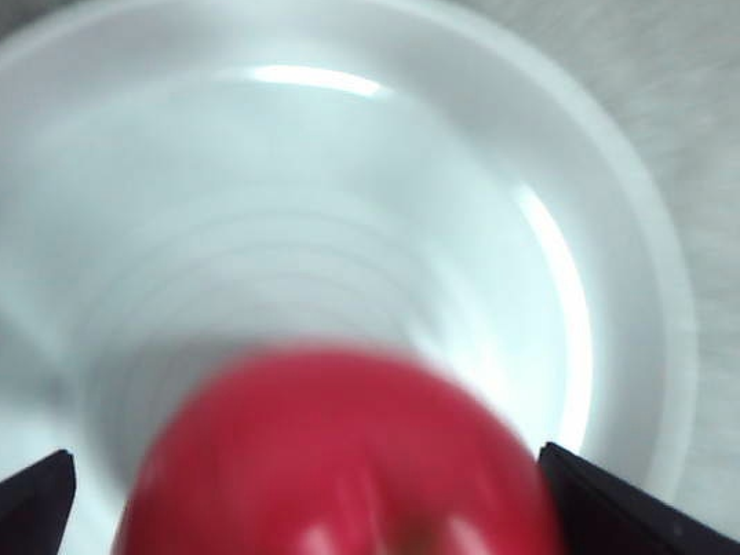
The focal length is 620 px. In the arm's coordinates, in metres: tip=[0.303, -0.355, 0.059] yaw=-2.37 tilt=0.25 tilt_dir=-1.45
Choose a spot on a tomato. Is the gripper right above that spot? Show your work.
Tomato: pixel (341, 506)
Where the gripper would land: (314, 463)
Offset right in the picture ≈ 0.001 m
Offset up in the picture ≈ 0.001 m
Picture right, in the arm's axes = (cos(yaw), sin(yaw)) = (cos(-2.37), sin(-2.37)) = (-0.717, -0.697)
Picture up, in the arm's axes = (-sin(yaw), cos(yaw)) = (0.697, -0.717)
Move = offset right · picture right + offset up · picture up = 0.001 · (-0.717, -0.697) + 0.001 · (0.697, -0.717) = (0.000, -0.001) m
Goal = tip + move = (0.303, -0.355) + (0.000, -0.001) = (0.303, -0.356) m
Distance to move = √(0.000² + (-0.001)²) = 0.001 m
Lined up (within 0.02 m)? 0.001 < 0.02, so yes
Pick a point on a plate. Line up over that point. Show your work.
Plate: pixel (273, 189)
Where the gripper would land: (314, 463)
Offset right in the picture ≈ -0.005 m
Offset up in the picture ≈ 0.054 m
Picture right, in the arm's axes = (cos(yaw), sin(yaw)) = (cos(-2.37), sin(-2.37)) = (-0.717, -0.697)
Picture up, in the arm's axes = (-sin(yaw), cos(yaw)) = (0.697, -0.717)
Move = offset right · picture right + offset up · picture up = -0.005 · (-0.717, -0.697) + 0.054 · (0.697, -0.717) = (0.041, -0.035) m
Goal = tip + move = (0.303, -0.355) + (0.041, -0.035) = (0.344, -0.390) m
Distance to move = √(0.041² + (-0.035)²) = 0.054 m
Lined up before the move (within 0.02 m)? 0.054 ≥ 0.02, so no
